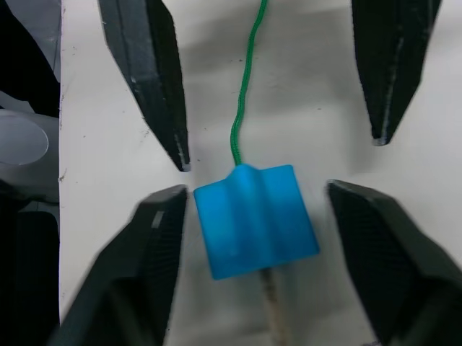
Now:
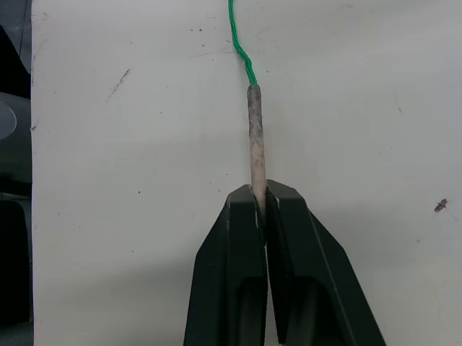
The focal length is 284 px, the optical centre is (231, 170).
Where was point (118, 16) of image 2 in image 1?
hidden
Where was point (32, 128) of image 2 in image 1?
[60, 178]
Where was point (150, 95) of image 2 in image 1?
hidden
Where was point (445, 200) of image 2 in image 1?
out of view
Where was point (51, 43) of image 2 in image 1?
[80, 80]
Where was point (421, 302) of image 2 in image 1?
out of view
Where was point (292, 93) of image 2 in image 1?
[350, 135]
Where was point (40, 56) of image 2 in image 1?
[69, 95]
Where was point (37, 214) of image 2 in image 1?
[65, 278]
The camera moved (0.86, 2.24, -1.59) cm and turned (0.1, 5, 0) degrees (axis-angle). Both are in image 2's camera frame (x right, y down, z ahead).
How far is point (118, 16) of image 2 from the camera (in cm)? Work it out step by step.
Match in image 1: hidden, so can't triangulate
Depth by eye ≈ 15.1 cm
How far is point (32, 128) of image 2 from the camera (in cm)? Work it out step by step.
Match in image 1: (60, 178)
Lens distortion: small
Corrected for the turn = (60, 178) rotated by (-0.1, -5, 0) degrees = (24, 179)
Shift in y = 179 − 128 = 51 px
Pixels from centre = 179 − 170 = 9 px
Depth = (focal length × move down − pixels from centre × move ahead) / shift = (284 × 2.24 − 9 × (-1.59)) / 51 = (636.16 − (-14.31)) / 51 = 650.47 / 51 = 12.8 cm
